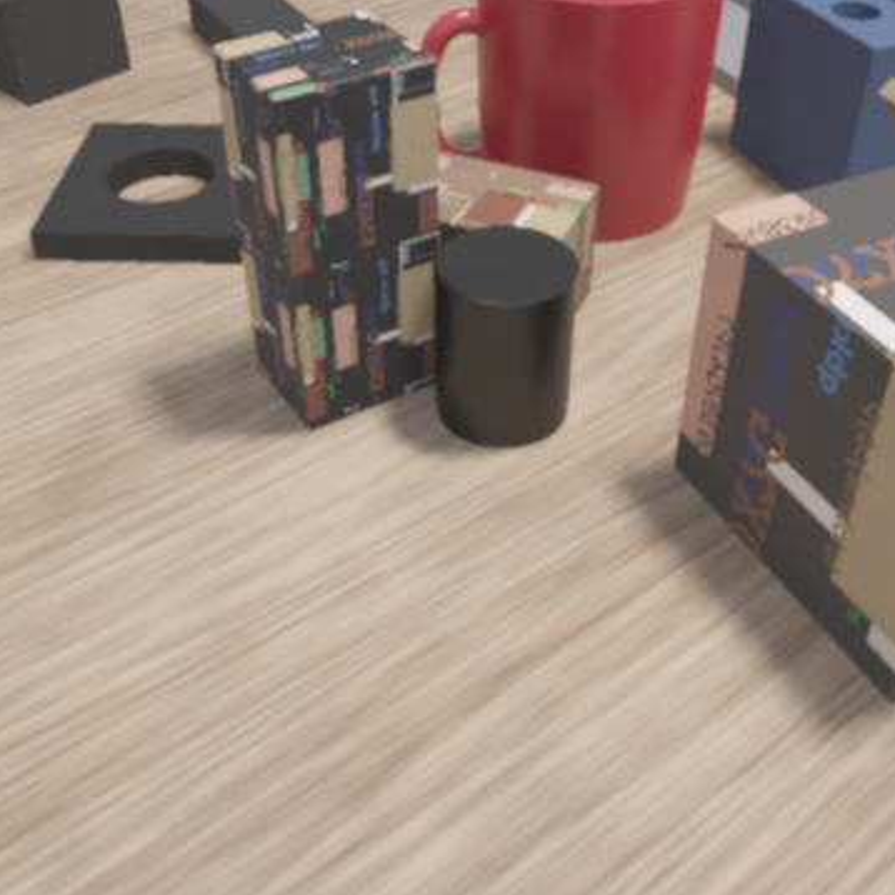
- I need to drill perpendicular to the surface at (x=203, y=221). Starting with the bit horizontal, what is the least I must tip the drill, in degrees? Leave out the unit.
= 89
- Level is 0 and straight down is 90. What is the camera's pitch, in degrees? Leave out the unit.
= 42
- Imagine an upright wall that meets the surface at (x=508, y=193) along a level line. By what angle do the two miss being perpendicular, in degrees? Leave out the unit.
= 0
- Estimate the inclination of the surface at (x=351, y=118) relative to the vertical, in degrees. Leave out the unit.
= 0
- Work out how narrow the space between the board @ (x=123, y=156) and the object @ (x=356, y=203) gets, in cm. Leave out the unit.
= 6
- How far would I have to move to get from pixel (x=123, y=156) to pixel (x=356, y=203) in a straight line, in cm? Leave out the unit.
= 21
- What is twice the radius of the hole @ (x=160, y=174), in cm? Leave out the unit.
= 5
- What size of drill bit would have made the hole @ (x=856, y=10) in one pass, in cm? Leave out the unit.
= 2
